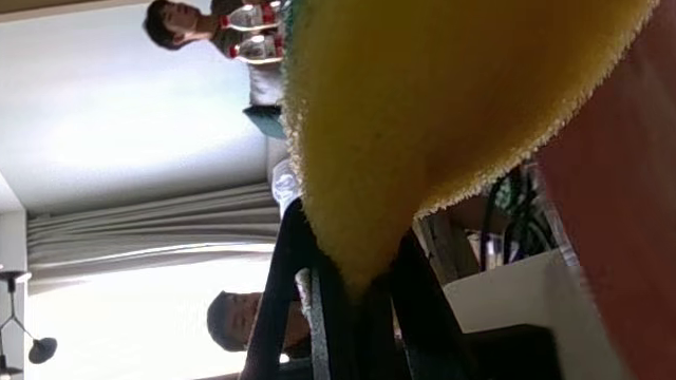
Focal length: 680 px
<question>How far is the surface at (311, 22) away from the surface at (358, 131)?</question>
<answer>about 1.6 cm</answer>
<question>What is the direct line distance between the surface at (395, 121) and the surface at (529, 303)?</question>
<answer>about 13.4 cm</answer>
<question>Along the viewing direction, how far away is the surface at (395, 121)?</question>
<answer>about 9.7 cm</answer>
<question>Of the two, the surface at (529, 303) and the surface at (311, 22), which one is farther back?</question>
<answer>the surface at (529, 303)</answer>
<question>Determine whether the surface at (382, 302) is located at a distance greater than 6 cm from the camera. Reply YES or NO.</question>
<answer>YES</answer>
